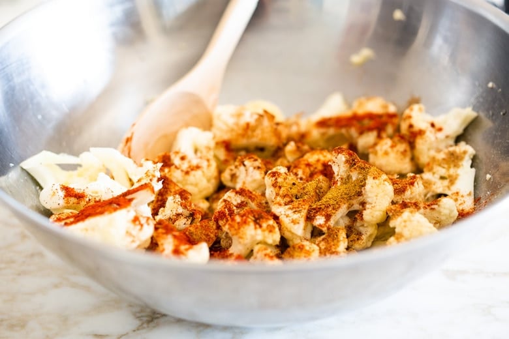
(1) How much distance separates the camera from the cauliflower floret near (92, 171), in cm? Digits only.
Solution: 44.7
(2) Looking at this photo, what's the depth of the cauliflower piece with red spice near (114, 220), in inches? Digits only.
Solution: 14.1
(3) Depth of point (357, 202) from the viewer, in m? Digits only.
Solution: 0.405
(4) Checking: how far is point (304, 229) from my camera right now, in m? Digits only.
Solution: 0.393
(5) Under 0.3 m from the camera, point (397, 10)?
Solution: no
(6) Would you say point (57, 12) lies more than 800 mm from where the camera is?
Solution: no
